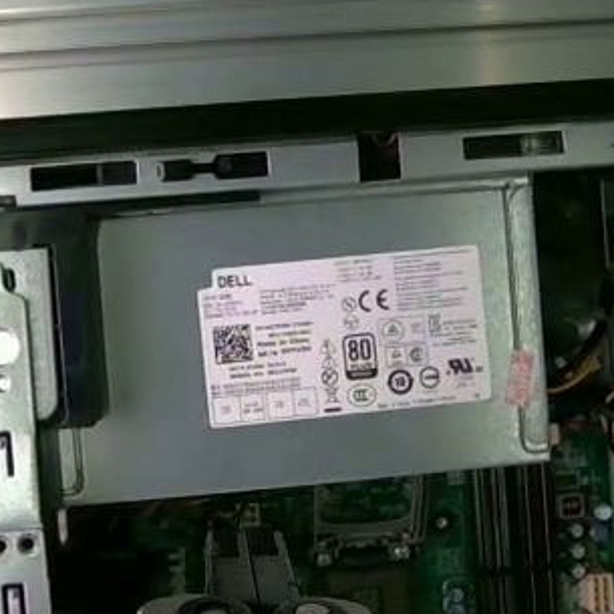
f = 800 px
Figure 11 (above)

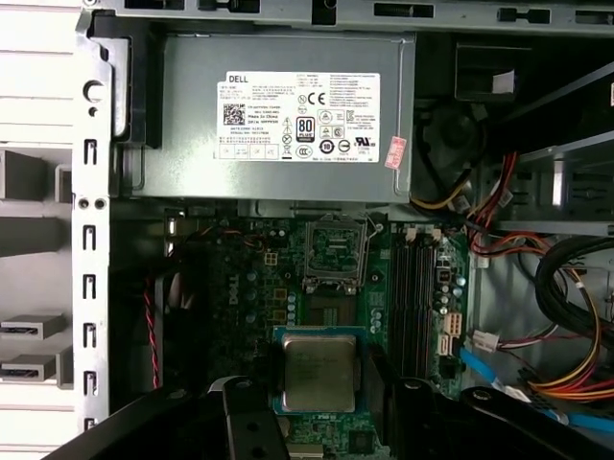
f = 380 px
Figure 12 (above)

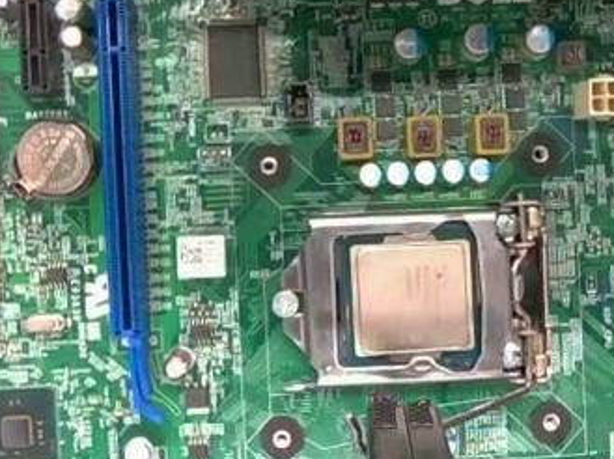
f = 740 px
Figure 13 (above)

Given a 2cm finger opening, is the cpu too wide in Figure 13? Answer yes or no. yes
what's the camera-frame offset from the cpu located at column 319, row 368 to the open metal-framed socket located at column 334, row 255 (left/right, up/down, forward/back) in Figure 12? right 1.9cm, up 3.8cm, forward 17.1cm
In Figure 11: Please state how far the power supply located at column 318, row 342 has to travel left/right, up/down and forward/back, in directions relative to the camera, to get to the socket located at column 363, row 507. right 3.9cm, down 8.1cm, forward 14.4cm
